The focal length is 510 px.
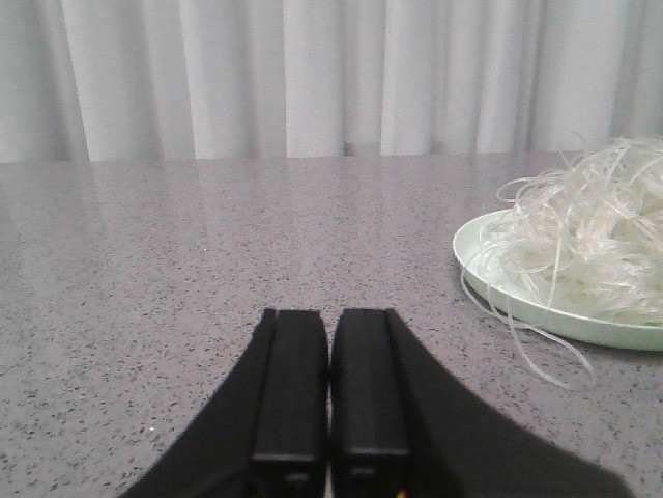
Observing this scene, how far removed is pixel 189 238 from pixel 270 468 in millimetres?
393

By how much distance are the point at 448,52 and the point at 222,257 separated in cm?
45.5

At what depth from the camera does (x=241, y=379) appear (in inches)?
3.38

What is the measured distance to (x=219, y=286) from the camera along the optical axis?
1.171ft

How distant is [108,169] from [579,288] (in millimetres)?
610

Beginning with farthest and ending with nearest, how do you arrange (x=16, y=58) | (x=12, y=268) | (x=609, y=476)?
1. (x=16, y=58)
2. (x=12, y=268)
3. (x=609, y=476)

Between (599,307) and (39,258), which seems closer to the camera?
(599,307)

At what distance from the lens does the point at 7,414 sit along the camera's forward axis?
0.796ft

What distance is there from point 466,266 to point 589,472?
0.891 ft

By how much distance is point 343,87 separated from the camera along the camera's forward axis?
70.3 centimetres

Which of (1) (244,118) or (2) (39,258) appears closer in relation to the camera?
(2) (39,258)

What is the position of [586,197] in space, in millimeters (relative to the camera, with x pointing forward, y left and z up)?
(302, -150, 17)

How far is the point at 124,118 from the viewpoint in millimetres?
728

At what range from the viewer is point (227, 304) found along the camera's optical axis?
1.092 feet

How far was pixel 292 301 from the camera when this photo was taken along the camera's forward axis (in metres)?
0.332

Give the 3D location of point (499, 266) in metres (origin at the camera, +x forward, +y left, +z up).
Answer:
(0.344, -0.113, -0.027)

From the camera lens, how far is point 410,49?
26.08 inches

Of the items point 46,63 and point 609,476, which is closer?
point 609,476

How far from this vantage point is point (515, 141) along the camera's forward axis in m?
0.710

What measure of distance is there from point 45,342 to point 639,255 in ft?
1.092

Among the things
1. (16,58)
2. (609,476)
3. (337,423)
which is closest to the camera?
(609,476)

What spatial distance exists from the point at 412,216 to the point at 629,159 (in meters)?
0.196

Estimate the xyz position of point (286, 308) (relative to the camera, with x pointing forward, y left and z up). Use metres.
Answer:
(0.328, 0.030, -0.053)
